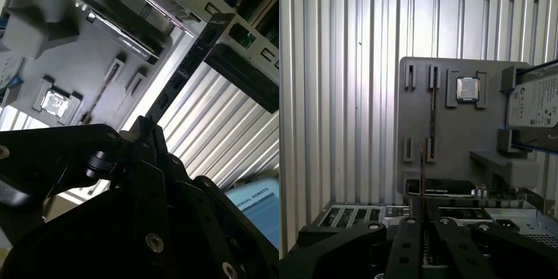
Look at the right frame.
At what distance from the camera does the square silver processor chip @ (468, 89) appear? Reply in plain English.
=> That's 0.349 m.
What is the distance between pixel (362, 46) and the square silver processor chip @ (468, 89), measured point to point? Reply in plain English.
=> I get 0.173 m.
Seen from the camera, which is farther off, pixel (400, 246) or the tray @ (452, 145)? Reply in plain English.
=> The more distant is the tray @ (452, 145).
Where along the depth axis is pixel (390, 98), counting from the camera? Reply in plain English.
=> The camera is 0.359 m from pixel (390, 98).
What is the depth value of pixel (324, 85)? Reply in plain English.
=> Pixel (324, 85) sits about 0.347 m away.
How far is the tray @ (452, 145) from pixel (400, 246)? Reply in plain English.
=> About 0.288 m apart.
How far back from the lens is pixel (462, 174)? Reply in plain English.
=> Pixel (462, 174) sits about 0.371 m away.
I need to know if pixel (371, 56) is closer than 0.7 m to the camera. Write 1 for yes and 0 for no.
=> 1
